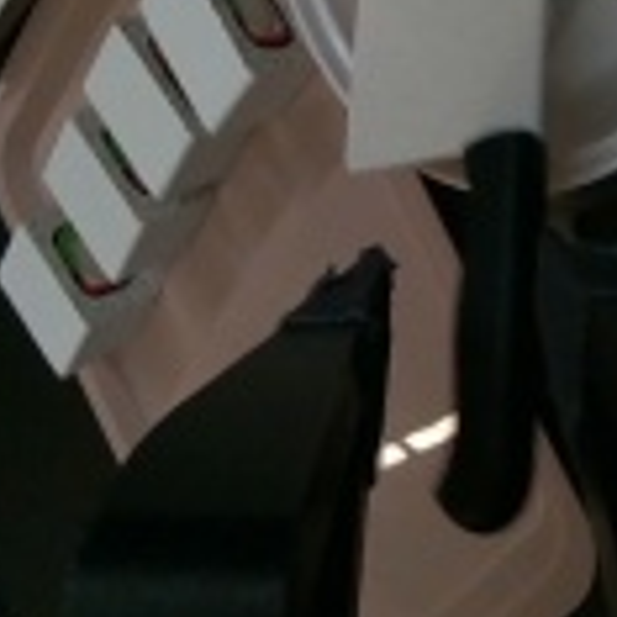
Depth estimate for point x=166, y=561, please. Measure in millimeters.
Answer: 79 millimeters
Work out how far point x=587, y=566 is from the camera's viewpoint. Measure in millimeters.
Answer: 228 millimeters
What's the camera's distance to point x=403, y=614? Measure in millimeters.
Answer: 267 millimeters
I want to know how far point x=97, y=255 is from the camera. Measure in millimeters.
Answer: 255 millimeters
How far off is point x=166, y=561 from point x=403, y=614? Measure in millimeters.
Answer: 200 millimeters
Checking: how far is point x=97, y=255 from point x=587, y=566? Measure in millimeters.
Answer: 156 millimeters
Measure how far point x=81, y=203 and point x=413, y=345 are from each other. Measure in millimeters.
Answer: 102 millimeters
